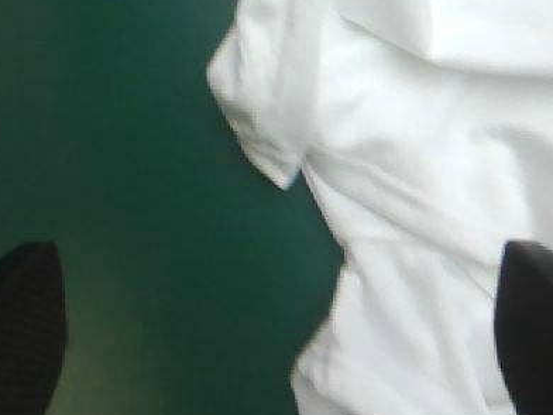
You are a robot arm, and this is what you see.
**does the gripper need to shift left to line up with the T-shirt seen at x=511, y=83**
no

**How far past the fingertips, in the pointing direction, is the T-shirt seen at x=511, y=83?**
About 0.204 m, forward only.

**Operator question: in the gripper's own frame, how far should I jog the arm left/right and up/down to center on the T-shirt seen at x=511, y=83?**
It's 0.108 m to the right and 0.033 m down.

